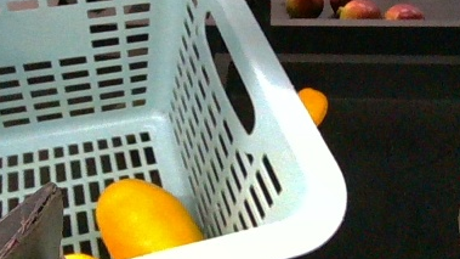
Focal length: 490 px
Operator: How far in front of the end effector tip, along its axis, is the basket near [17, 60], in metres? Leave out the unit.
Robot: 0.291
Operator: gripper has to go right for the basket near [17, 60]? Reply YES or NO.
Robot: NO.
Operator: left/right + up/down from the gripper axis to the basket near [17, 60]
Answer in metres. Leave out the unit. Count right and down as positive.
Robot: -0.181, 0.108
